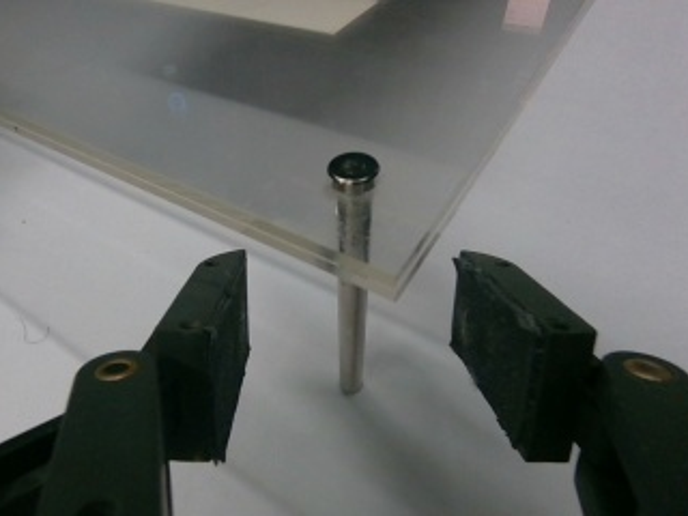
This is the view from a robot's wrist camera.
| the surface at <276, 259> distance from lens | 0.150m |
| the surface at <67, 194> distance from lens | 0.180m |
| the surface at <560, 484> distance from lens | 0.106m |
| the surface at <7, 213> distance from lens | 0.179m |
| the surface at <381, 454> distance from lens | 0.114m |
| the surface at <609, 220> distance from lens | 0.143m |
